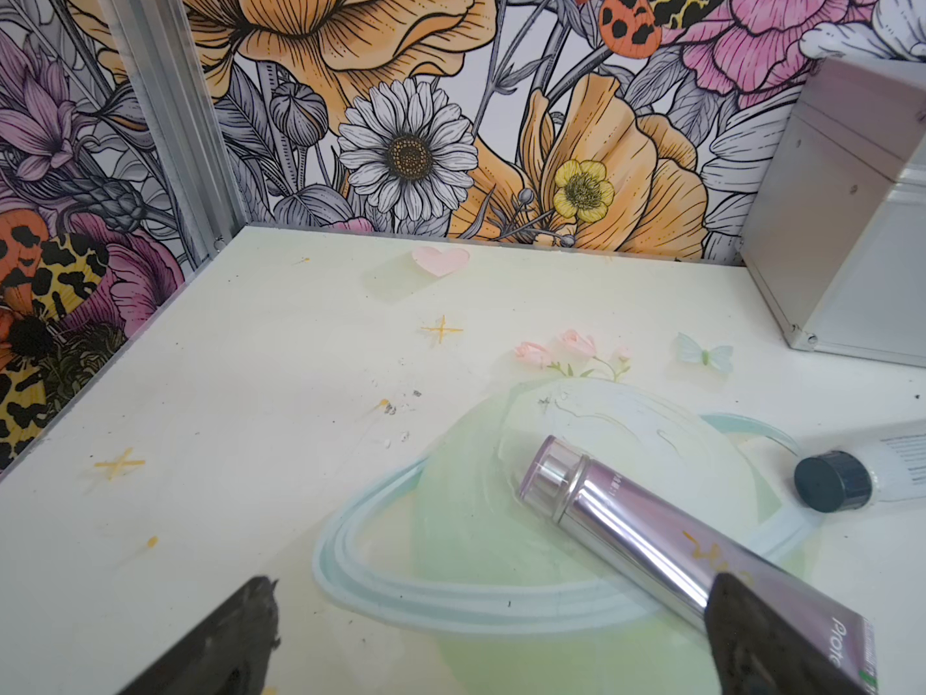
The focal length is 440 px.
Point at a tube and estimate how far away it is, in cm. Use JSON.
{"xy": [659, 548], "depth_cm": 18.4}
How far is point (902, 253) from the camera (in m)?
0.269
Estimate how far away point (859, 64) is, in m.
0.300
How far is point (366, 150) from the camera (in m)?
0.409
